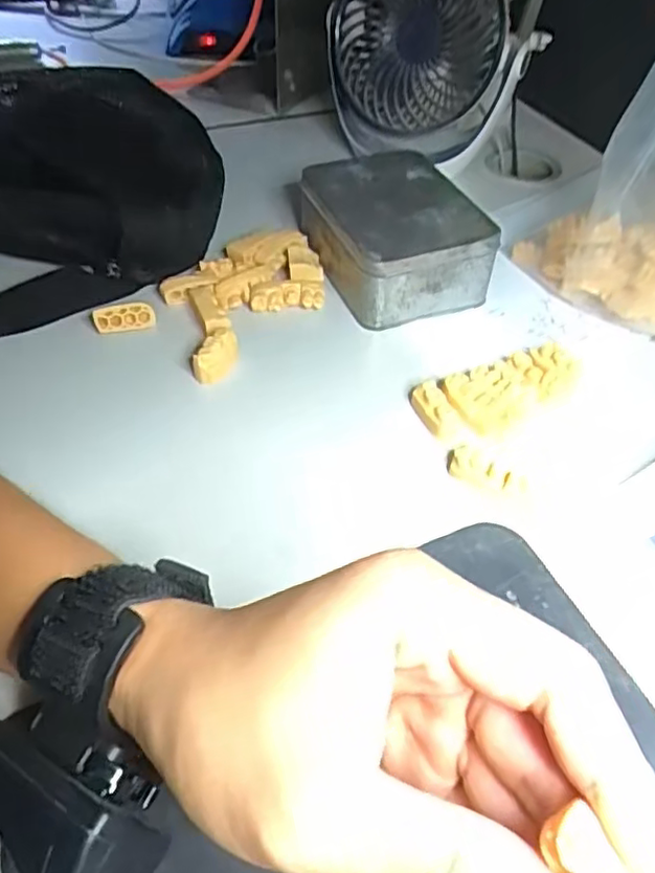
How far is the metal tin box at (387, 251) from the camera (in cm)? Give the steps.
Opposite edges: (300, 227), (500, 228)
Physical span ≈ 13.3 cm
Apparent span = sqrt((500 - 300)^2 + (228 - 227)^2) = 200 px
Focal length ≈ 660 px
Distance = focal length * physical span / apparent span = 660 * 13.3 / 200 = 43.9 cm
